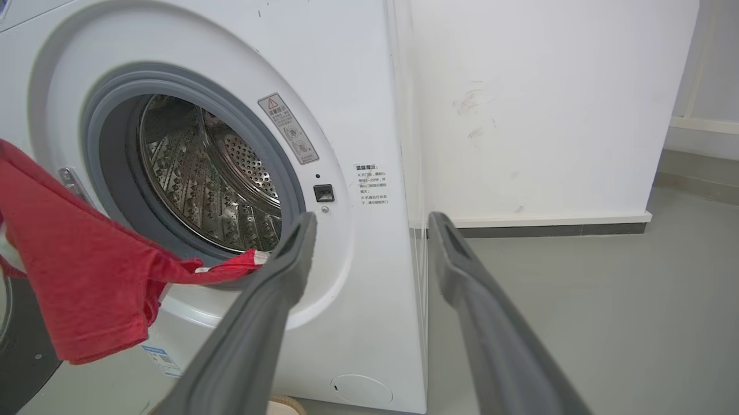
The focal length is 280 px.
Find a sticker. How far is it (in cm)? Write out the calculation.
Pixel: (273, 105)
Edges: (267, 96), (311, 160)
Apparent size = sqrt((311 - 267)^2 + (160 - 96)^2) = 78 px
Actual size ≈ 8.2 cm
Distance from the camera = focal length * actual size / apparent size = 280 * 8.2 / 78 = 29.4 cm
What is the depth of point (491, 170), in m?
0.89
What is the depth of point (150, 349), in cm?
60.5
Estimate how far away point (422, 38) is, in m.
0.75
